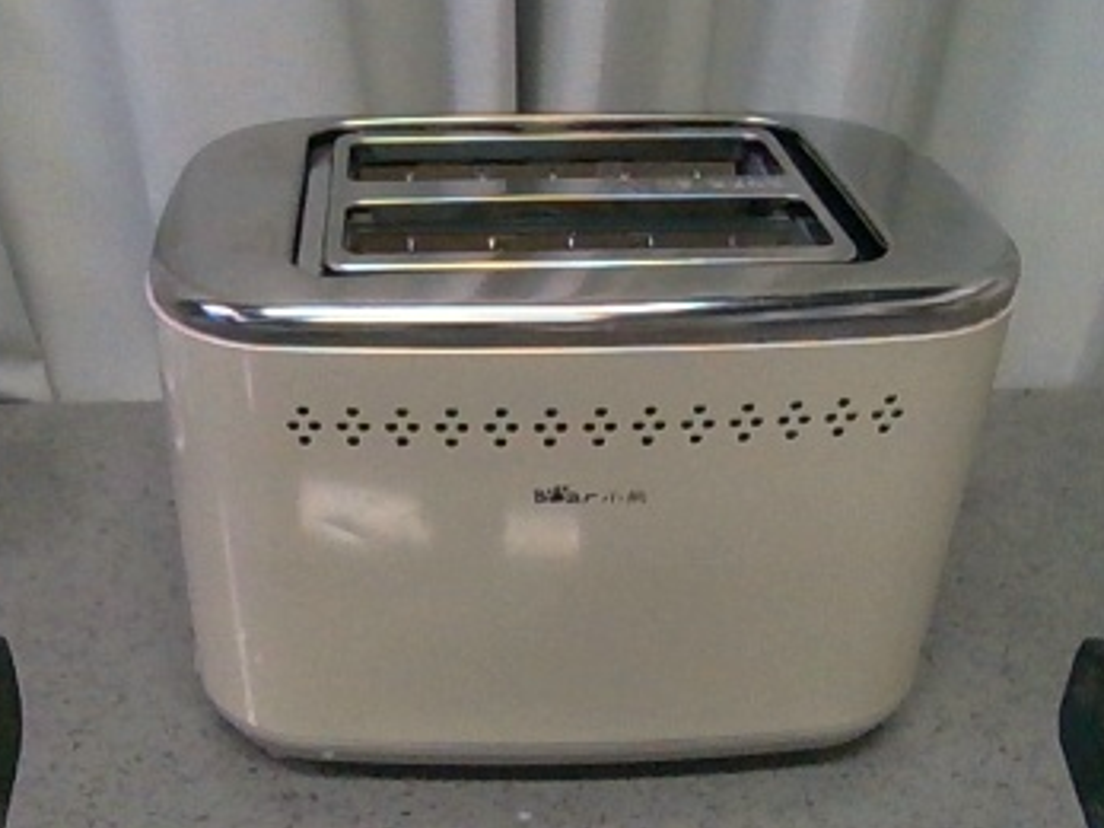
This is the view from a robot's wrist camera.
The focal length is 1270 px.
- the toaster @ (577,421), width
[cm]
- 23.3 cm.
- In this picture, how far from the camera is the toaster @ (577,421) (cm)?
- 34.5 cm.
